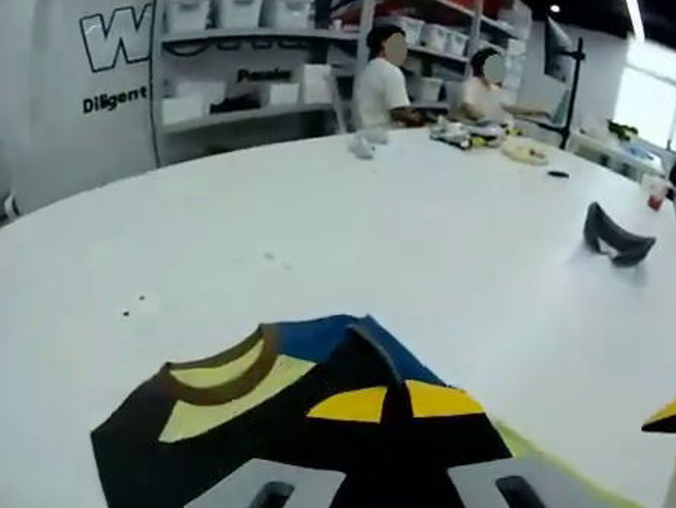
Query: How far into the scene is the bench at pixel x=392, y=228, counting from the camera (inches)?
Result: Around 21.4 in
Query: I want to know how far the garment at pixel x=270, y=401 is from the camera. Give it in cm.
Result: Around 26.3 cm
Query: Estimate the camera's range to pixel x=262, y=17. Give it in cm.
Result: Around 169.3 cm
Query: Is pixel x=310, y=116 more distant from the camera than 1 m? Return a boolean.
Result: True
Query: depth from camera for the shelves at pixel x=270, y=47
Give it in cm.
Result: Around 223.8 cm
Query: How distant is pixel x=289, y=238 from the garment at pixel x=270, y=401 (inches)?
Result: Around 11.3 in
